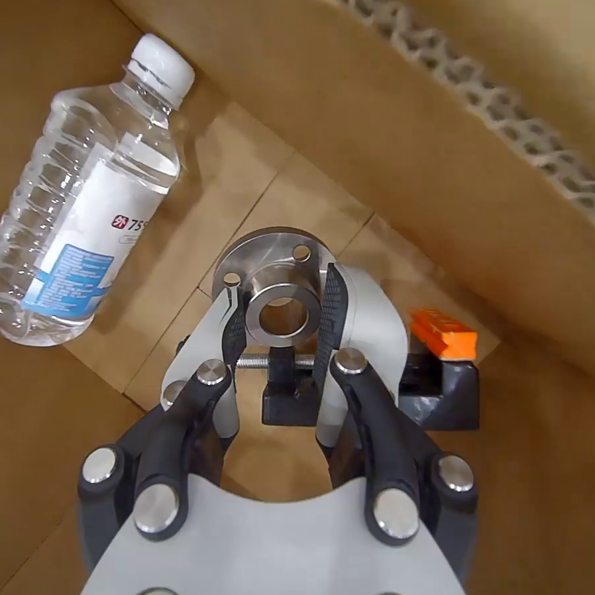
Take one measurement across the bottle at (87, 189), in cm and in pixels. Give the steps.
True size: about 6.7 cm
Endpoints: (26, 163), (151, 218)
Size in the image = sqrt((151 - 26)^2 + (218 - 163)^2) = 137 px
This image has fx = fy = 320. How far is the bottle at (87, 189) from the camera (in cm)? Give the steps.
Distance from the camera = focal length * true size / size in the image = 320 * 6.7 / 137 = 15.6 cm
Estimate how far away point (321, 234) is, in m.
0.210
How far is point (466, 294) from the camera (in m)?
0.208
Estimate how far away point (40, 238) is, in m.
0.170
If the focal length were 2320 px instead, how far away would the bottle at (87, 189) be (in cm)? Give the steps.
Distance from the camera = focal length * true size / size in the image = 2320 * 6.7 / 137 = 113.5 cm
